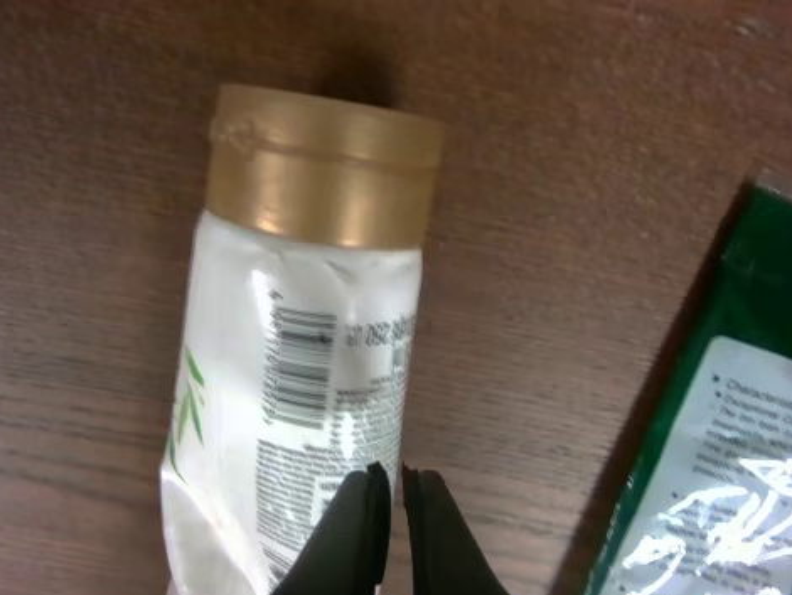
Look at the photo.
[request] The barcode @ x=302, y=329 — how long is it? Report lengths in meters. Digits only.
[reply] 0.025
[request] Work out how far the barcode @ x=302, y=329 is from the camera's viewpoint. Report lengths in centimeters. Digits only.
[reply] 11.3
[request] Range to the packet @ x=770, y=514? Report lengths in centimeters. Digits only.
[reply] 15.6
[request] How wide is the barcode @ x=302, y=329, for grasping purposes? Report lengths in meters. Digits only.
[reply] 0.013
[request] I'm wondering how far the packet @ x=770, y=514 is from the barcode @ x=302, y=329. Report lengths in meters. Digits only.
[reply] 0.146
